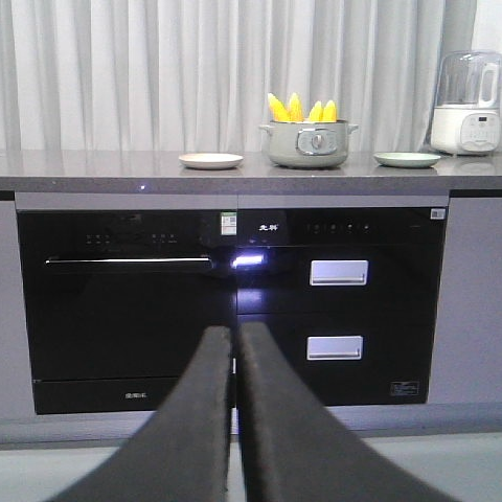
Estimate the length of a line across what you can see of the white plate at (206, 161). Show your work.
Physical size ≈ 17.6 cm
Opposite edges: (180, 161), (241, 161)
Size in pixels = 241 - 180 = 61 px
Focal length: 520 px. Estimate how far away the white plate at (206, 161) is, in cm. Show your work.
Distance from the camera = focal length * physical size / size in pixels = 520 * 17.6 / 61 = 150.0 cm
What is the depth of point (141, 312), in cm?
144.4
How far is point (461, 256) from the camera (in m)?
1.475
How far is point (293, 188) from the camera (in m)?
1.389
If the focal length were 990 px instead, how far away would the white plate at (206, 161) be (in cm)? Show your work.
Distance from the camera = focal length * physical size / size in pixels = 990 * 17.6 / 61 = 285.6 cm
